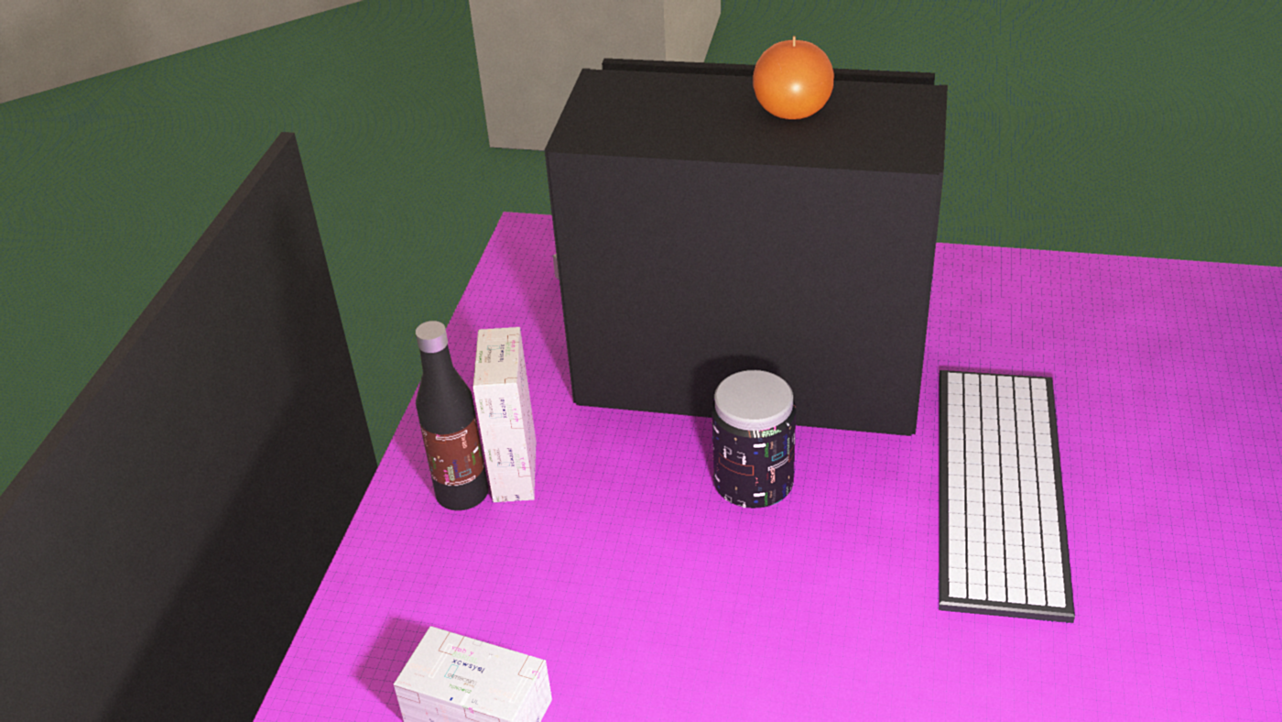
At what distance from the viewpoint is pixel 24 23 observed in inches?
146.14

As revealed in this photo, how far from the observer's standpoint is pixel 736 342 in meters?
1.500

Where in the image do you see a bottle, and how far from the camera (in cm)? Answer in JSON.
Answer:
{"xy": [449, 424], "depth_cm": 140.6}

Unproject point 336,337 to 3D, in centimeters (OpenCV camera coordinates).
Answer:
(-48.3, -3.7, 214.4)

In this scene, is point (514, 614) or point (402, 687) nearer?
point (402, 687)

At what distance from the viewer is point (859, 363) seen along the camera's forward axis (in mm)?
1485

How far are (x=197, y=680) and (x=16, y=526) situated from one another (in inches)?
18.90

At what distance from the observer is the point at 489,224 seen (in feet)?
10.504

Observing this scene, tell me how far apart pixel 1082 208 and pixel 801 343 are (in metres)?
1.876

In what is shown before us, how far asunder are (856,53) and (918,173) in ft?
8.354

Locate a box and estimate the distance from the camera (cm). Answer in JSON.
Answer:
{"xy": [505, 413], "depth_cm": 141.0}

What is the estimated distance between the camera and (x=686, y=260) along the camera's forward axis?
1441 millimetres

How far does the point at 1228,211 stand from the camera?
308.5cm

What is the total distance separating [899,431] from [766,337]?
19.5cm

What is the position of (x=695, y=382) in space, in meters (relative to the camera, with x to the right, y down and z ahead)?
(0.062, 0.025, 1.550)

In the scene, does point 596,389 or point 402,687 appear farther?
point 596,389

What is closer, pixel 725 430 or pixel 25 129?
pixel 725 430

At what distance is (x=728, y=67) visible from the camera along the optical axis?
5.007 ft

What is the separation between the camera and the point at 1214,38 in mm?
3709
